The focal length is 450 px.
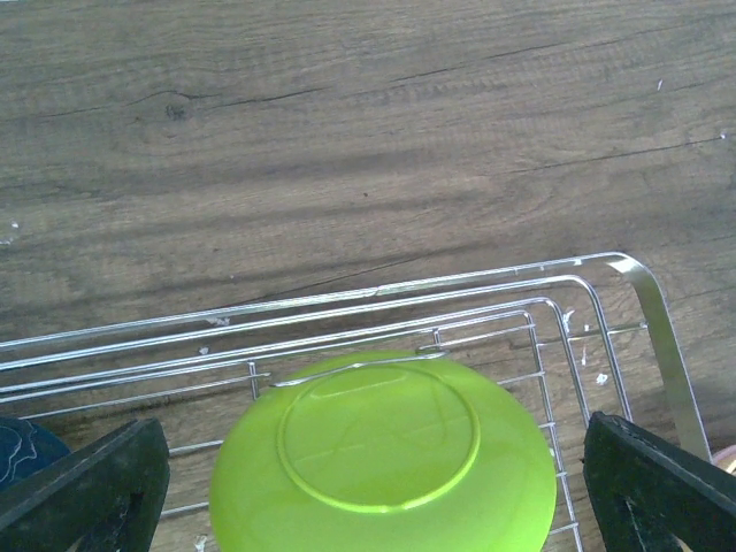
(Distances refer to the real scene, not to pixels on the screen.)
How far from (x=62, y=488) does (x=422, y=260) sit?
259mm

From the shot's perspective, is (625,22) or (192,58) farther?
(625,22)

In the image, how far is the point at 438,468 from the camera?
0.176m

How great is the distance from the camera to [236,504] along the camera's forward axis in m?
0.173

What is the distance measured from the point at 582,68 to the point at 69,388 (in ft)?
1.411

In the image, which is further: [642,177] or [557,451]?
[642,177]

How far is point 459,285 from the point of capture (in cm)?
30.8

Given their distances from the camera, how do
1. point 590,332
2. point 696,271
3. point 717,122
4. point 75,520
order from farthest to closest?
point 717,122, point 696,271, point 590,332, point 75,520

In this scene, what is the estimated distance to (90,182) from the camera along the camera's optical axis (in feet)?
0.920

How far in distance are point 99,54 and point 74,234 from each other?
0.411ft

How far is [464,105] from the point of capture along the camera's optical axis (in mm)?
338

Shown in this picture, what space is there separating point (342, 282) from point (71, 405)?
17.2 cm

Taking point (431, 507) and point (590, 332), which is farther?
point (590, 332)

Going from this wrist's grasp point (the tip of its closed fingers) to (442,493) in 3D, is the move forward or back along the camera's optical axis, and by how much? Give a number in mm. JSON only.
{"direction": "forward", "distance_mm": 71}

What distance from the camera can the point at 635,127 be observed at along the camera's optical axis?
360 millimetres

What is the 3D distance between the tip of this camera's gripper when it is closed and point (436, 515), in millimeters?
85

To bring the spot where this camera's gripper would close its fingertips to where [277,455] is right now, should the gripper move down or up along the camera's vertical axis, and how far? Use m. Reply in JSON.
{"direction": "down", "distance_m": 0.038}

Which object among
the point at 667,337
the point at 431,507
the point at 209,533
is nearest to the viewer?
the point at 431,507

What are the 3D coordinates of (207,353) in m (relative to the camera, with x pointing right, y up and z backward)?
(-0.100, -0.045, -0.272)

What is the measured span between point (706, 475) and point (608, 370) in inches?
10.95

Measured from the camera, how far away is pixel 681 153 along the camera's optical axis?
36.3cm

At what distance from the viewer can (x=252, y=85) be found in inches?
12.29

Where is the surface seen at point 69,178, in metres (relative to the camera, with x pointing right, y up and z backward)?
(-0.190, 0.063, -0.279)

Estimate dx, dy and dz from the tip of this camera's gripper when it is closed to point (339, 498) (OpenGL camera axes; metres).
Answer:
(-0.013, -0.046, -0.071)

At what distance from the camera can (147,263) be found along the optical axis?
0.276m

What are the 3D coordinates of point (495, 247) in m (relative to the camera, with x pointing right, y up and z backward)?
(0.086, 0.023, -0.318)

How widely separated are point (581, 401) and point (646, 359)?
89mm
